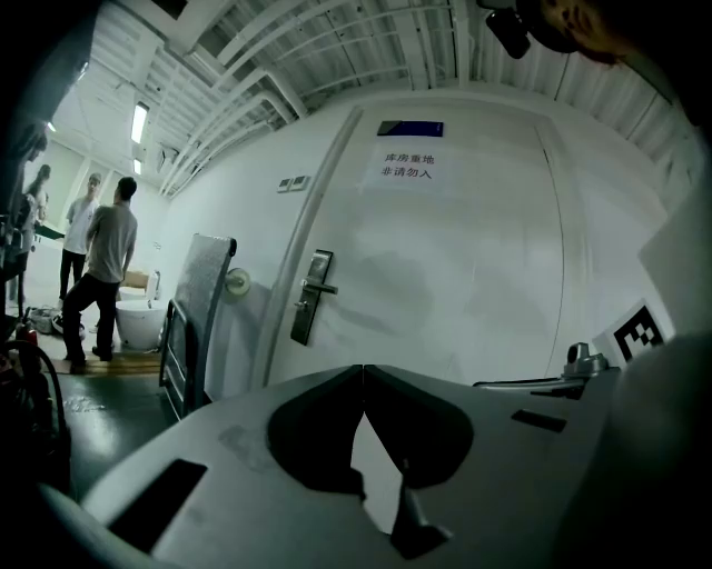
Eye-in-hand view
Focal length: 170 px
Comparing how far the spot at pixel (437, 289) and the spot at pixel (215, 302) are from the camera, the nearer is the spot at pixel (437, 289).
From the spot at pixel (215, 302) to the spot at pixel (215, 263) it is 16.0 cm.
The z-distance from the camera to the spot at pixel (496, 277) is 37.9 cm.
